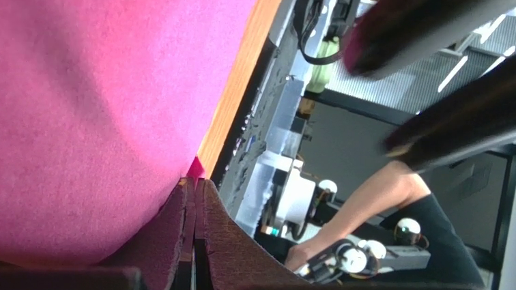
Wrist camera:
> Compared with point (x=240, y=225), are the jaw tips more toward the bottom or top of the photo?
top
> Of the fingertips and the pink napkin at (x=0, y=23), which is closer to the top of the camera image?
the pink napkin at (x=0, y=23)
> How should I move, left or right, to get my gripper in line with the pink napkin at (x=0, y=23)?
left
